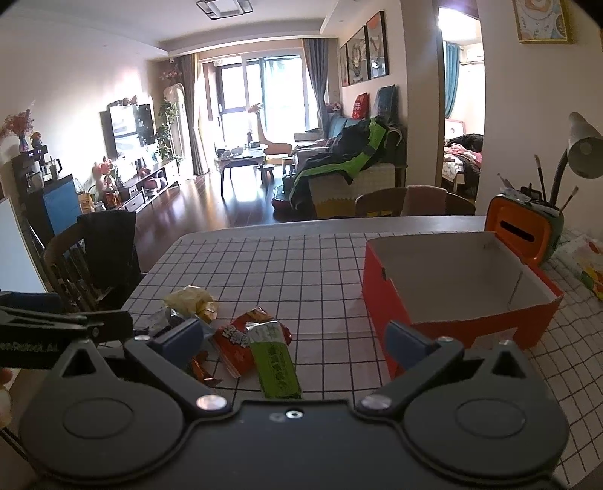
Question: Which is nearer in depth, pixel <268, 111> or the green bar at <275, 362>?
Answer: the green bar at <275, 362>

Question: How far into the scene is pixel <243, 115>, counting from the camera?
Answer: 437 centimeters

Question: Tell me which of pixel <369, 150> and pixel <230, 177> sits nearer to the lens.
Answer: pixel <369, 150>

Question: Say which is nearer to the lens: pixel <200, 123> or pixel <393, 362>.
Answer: pixel <393, 362>

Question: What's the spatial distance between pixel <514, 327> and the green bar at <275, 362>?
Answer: 33 centimeters

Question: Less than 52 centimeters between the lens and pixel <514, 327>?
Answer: yep

